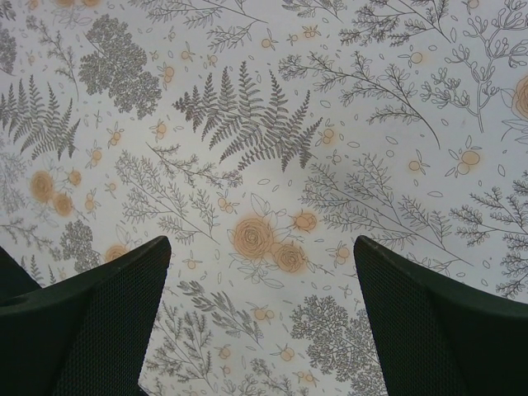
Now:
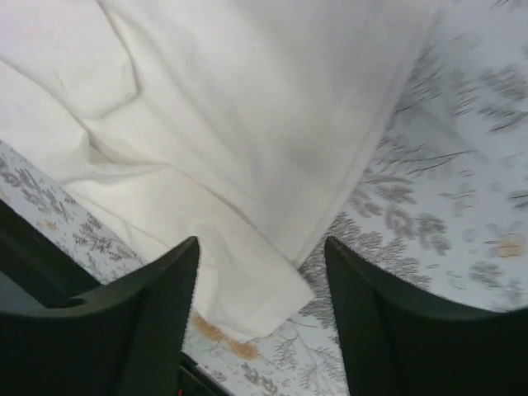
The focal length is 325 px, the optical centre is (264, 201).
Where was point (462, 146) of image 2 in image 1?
[453, 254]
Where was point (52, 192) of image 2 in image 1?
hidden
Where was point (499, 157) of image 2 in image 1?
[480, 259]
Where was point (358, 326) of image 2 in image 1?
on the gripper
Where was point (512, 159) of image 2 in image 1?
[489, 260]
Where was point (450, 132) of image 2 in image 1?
[442, 246]
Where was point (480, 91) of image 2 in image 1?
[453, 218]
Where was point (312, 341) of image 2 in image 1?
out of view
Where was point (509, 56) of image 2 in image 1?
[463, 198]
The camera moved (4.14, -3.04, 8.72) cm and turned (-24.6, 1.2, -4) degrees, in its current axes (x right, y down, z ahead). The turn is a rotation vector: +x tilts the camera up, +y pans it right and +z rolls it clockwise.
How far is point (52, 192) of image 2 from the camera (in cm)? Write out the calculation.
Same point in image 1: hidden, so can't triangulate
Depth by eye ≈ 30.8 cm
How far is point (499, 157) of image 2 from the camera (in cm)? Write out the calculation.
Same point in image 1: (480, 259)
Lens distortion: small
With the camera's turn undone = (480, 259) rotated by (24.6, -1.2, 4) degrees = (472, 132)
Parallax in x = 472 - 499 = -27 px
Pixels from centre = 472 - 264 = 208 px
Depth = (focal length * move right - pixels from centre * move ahead) / parallax = (325 * 4.14 - 208 * 8.72) / (-27) = (1345.5 - 1813.76) / (-27) = -468.26 / (-27) = 17.3 cm
